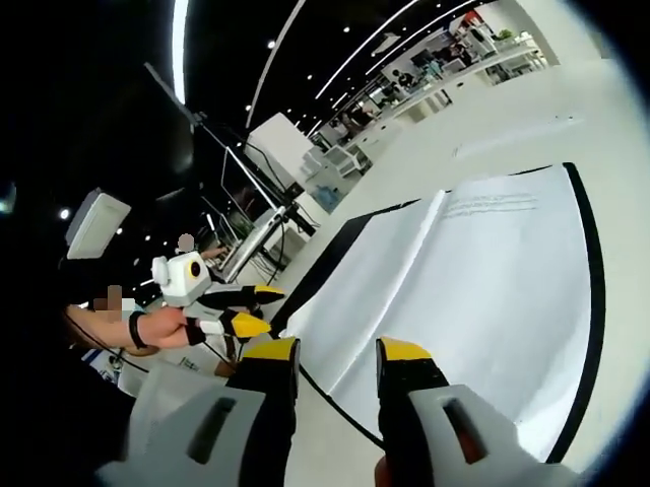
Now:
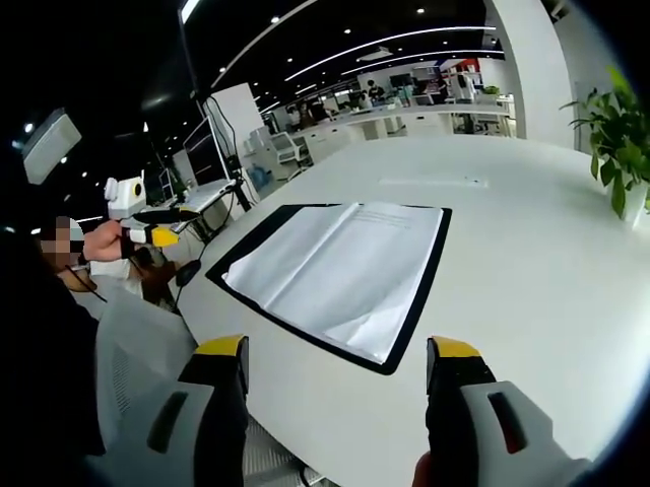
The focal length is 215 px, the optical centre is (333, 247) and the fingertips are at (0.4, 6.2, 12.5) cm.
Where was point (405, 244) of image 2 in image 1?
[543, 230]
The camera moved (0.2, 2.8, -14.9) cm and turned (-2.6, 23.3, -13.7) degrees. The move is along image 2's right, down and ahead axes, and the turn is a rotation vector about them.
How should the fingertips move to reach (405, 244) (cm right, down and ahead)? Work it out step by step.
In image 1: (543, 230)
Lens distortion: too large to triangulate
Depth ~ 31.8 cm
Right of the camera ~ 11.1 cm
Down from the camera ~ -0.6 cm
From the fingertips = (right, down, depth) - fingertips = (11.1, -0.6, 31.8) - (0.4, 6.2, 12.5) = (10.7, -6.8, 19.3) cm
Between the fingers? no
